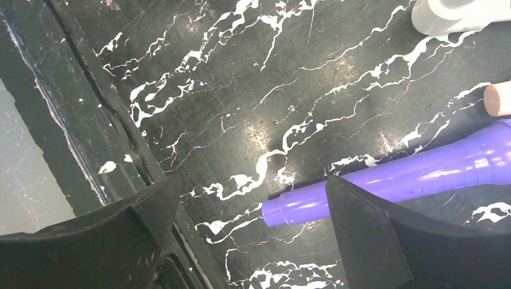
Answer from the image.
Distance, please: fingertips to the purple microphone. Measure in mm.
Estimated at 165 mm.
